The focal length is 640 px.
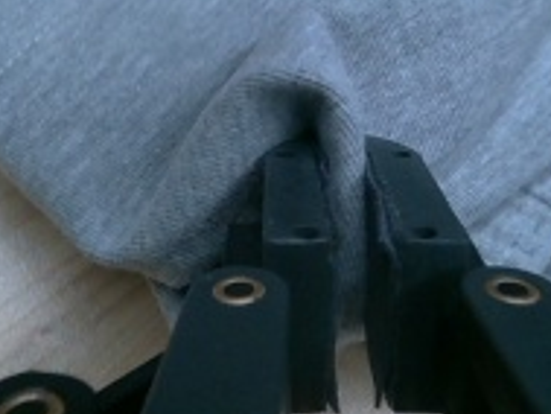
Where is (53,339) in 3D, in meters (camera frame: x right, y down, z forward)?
(-0.043, 0.026, 0.126)

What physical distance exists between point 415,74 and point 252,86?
1.62 inches

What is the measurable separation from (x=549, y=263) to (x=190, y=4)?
0.10 m

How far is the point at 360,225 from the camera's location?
0.10 m

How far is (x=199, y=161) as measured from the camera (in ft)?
0.32

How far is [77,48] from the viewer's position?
98 millimetres

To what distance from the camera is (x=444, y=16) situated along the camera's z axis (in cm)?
13.5

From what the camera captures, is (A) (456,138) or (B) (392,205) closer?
(B) (392,205)

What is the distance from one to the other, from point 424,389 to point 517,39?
0.09m

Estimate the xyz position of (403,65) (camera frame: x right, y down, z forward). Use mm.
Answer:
(25, -28, 121)

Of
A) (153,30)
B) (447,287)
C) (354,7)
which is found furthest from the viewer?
(354,7)

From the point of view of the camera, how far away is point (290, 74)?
9.3 centimetres

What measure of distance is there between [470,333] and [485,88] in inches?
2.87

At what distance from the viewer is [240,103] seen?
0.312 ft

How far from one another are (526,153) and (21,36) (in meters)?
0.10

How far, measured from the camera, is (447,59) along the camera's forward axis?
0.13 meters

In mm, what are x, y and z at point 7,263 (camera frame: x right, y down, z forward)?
(-54, 11, 129)

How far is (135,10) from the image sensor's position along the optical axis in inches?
4.38

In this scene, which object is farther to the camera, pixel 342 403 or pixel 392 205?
pixel 342 403

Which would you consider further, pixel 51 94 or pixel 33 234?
pixel 33 234

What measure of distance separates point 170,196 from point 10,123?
1.06 inches

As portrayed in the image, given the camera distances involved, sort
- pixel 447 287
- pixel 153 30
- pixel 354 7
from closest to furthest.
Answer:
1. pixel 447 287
2. pixel 153 30
3. pixel 354 7

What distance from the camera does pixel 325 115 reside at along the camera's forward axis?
9.7 cm
